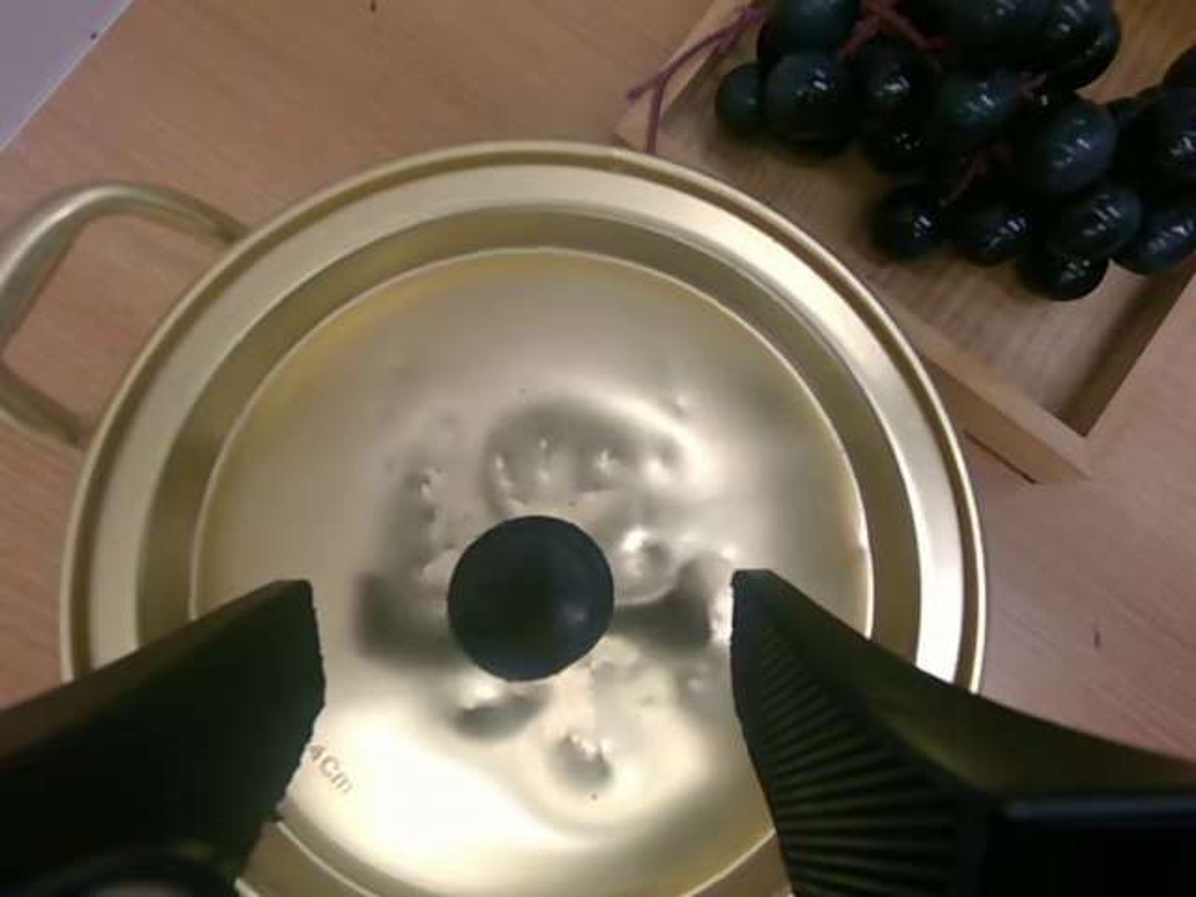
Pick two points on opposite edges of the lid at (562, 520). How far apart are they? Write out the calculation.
Physical size ~ 16.6 cm
Edge pixels: (73, 520), (974, 520)
Apparent size = 974 - 73 = 901 px
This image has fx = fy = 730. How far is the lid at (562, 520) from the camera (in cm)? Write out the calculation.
Depth = focal length * physical size / apparent size = 730 * 16.6 / 901 = 13.4 cm
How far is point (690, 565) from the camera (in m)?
0.135
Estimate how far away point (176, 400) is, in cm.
13.2
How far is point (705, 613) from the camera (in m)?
0.135
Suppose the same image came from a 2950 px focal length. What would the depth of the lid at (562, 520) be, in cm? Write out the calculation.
Depth = focal length * physical size / apparent size = 2950 * 16.6 / 901 = 54.4 cm
